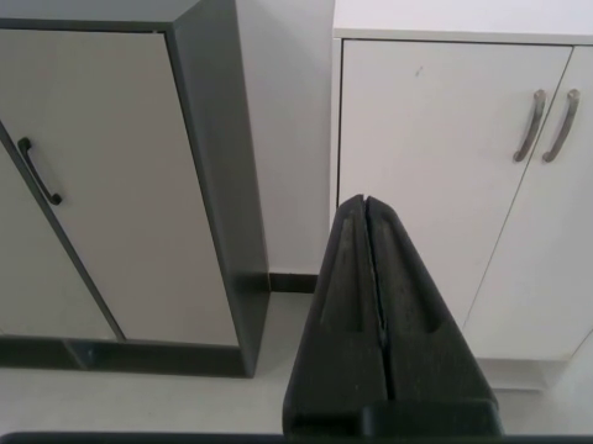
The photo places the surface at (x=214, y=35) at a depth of 56.0cm.
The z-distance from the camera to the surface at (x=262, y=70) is 74.0cm.
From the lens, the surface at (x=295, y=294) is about 109.5cm away.
